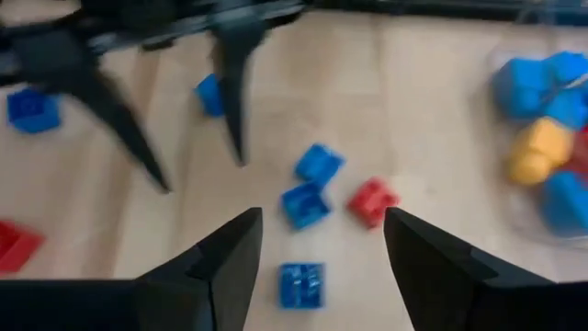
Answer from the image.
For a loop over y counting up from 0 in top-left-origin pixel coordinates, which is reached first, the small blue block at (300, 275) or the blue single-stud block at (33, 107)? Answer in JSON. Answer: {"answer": "the blue single-stud block"}
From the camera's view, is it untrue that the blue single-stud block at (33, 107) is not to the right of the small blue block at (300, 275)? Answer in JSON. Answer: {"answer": "no"}
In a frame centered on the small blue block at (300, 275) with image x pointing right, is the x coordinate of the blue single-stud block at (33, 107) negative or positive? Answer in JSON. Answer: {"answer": "negative"}
